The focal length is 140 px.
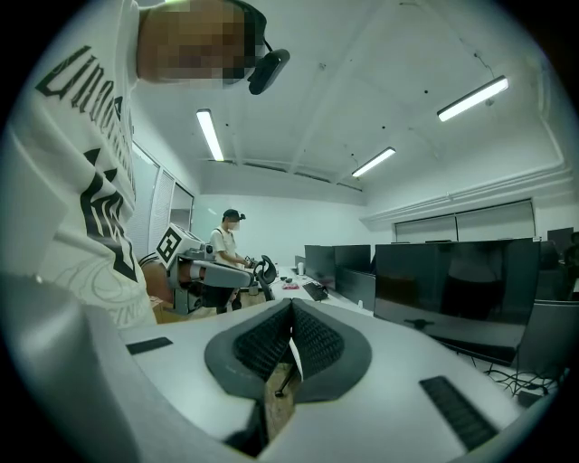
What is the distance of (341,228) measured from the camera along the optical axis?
3985 millimetres

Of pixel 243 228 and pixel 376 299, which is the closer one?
pixel 376 299

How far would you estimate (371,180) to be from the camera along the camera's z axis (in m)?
4.019

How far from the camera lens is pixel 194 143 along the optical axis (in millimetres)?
2410

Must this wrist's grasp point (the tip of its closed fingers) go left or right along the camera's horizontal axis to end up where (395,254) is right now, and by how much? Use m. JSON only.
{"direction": "right", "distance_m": 0.440}

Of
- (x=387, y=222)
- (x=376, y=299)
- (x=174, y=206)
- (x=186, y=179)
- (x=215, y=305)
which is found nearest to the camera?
(x=215, y=305)

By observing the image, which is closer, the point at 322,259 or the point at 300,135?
the point at 322,259

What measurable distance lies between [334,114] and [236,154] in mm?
2468

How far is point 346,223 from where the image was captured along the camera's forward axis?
13.355 feet

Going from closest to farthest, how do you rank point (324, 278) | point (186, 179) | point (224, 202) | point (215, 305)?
point (215, 305) → point (324, 278) → point (186, 179) → point (224, 202)

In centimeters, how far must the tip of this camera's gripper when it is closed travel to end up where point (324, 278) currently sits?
120.2

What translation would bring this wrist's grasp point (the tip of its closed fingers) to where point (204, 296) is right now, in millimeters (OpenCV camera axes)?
(-166, 71, 120)

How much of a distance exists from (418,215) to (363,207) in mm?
1920

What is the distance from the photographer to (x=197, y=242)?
237mm

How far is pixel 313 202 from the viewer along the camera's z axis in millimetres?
3922

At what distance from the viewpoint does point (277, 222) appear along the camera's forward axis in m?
3.539

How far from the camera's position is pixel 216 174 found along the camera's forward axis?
3.365 meters

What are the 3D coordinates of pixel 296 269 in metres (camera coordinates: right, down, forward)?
(0.073, 0.673, 2.408)

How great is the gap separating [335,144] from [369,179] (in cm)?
204.8

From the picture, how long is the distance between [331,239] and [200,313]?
356.0 centimetres

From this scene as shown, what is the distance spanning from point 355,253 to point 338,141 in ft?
9.091

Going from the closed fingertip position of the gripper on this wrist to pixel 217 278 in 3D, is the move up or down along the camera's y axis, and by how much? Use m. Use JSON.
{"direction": "down", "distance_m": 0.022}

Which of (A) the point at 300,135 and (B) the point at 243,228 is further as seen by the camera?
(B) the point at 243,228

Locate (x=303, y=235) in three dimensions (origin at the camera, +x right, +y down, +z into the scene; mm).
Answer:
(302, 78, 3636)

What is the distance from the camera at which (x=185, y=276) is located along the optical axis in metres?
0.194

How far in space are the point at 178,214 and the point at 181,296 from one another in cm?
321.9

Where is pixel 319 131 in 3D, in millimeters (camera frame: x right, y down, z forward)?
(585, -2153, 2486)
